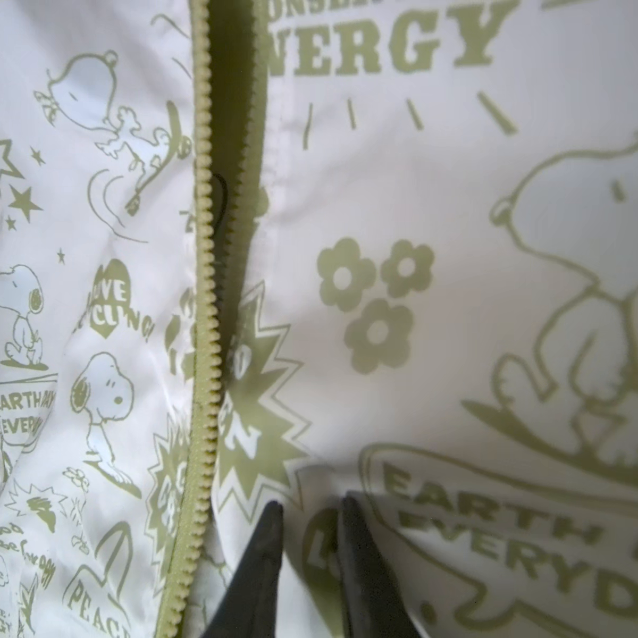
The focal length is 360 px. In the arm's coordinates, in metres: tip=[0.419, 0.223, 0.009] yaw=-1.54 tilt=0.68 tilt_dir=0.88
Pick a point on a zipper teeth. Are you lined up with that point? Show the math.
Zipper teeth: pixel (205, 276)
Spot straight below the gripper: (309, 522)
Gap right in the image: about -0.024 m
Gap up in the image: about 0.061 m
Image right, in the arm's axes = (cos(yaw), sin(yaw)) = (cos(-1.54), sin(-1.54)) = (0.031, -1.000)
Image up, in the arm's axes = (-sin(yaw), cos(yaw)) = (1.000, 0.031)
Move = gap right * image right + gap up * image up = -0.024 * (0.031, -1.000) + 0.061 * (1.000, 0.031) = (0.060, 0.026) m
Goal = tip + move = (0.419, 0.223) + (0.060, 0.026) = (0.479, 0.249) m
Length of the move = sqrt(0.060^2 + 0.026^2) = 0.065 m
Lined up (within 0.02 m)? 0.065 >= 0.02, so no
